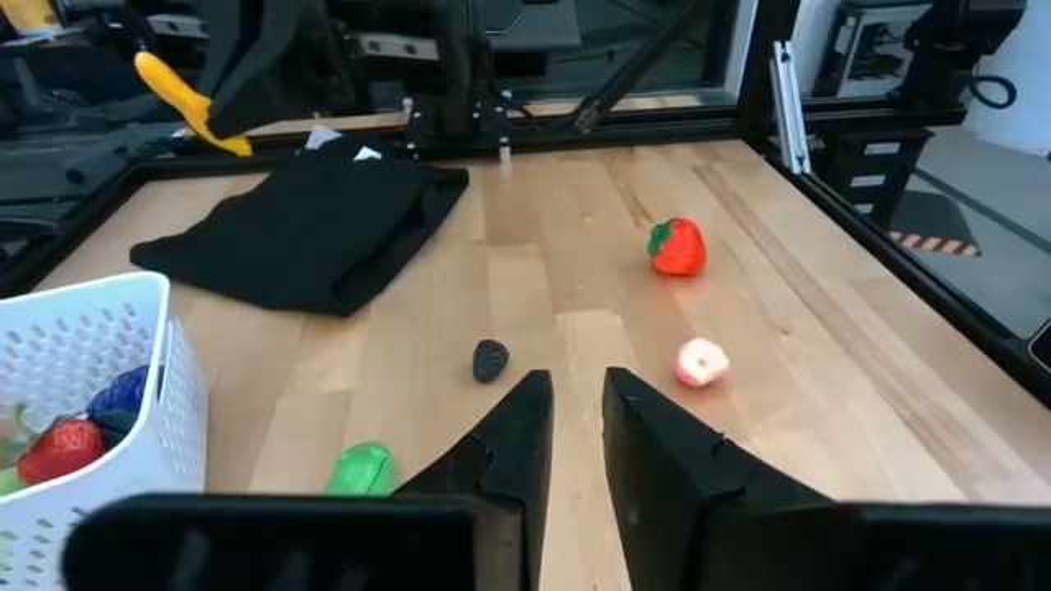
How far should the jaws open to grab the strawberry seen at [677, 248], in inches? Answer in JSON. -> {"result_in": 1.7}
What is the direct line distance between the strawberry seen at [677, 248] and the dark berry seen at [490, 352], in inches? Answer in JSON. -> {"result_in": 6.8}
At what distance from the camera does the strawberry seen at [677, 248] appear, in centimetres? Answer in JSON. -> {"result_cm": 41.2}
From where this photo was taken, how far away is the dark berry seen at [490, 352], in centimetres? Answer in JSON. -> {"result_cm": 34.3}
